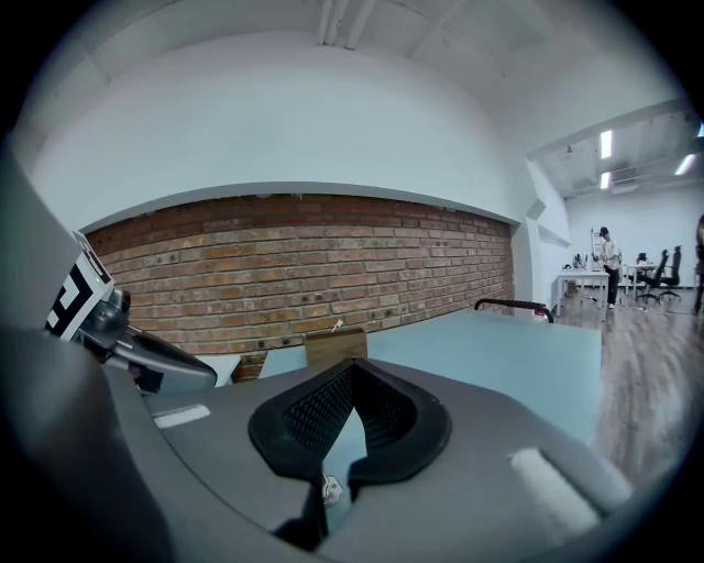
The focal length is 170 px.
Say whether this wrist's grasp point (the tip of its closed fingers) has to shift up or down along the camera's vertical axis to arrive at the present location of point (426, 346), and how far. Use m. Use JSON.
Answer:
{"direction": "down", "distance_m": 0.206}

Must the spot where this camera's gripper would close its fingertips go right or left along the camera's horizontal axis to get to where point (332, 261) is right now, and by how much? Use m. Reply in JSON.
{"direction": "left", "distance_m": 0.087}

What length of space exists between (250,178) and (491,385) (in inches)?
38.04

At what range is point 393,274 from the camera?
2.684 feet

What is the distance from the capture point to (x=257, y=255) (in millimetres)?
628

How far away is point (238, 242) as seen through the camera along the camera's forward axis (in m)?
0.600

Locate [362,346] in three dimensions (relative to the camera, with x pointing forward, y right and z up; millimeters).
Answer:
(494, 27, -215)

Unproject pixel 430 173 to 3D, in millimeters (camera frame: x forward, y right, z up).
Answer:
(741, 402, 551)

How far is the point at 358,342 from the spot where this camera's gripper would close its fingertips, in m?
0.411

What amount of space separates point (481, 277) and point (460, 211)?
509 millimetres

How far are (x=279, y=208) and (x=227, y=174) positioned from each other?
0.252 meters

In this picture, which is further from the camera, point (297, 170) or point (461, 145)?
point (461, 145)

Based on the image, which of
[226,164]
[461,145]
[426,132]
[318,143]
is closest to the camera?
[226,164]

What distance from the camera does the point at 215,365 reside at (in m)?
0.483

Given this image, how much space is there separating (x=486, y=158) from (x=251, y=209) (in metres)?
1.696

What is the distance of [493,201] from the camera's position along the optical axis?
940mm

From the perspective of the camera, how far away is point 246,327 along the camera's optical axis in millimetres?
609

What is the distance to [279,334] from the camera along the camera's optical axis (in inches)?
25.67

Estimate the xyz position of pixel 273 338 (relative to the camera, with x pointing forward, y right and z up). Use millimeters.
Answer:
(643, -342, -256)

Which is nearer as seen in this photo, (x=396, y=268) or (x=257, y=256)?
(x=257, y=256)

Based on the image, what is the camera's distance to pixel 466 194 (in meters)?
0.835

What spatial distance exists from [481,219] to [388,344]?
1210 mm

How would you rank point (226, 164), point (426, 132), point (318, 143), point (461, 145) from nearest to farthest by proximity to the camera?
point (226, 164) → point (318, 143) → point (426, 132) → point (461, 145)

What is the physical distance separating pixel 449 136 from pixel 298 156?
100.8 centimetres

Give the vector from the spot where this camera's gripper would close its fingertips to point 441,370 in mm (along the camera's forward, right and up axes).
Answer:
(305, 260, -213)

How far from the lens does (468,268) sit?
100.7cm

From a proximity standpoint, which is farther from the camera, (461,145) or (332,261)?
(461,145)
